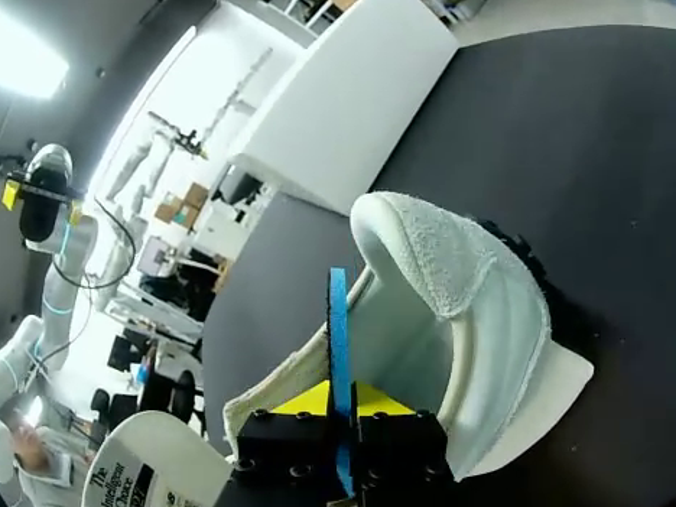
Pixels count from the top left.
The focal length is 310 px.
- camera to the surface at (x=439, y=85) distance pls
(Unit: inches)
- around 13.0 in
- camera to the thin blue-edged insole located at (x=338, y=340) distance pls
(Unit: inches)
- around 3.9 in
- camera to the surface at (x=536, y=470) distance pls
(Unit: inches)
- around 3.6 in
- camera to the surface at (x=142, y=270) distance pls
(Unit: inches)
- around 143.4 in
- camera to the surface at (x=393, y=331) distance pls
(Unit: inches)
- around 5.3 in
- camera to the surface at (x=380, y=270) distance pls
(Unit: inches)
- around 4.8 in
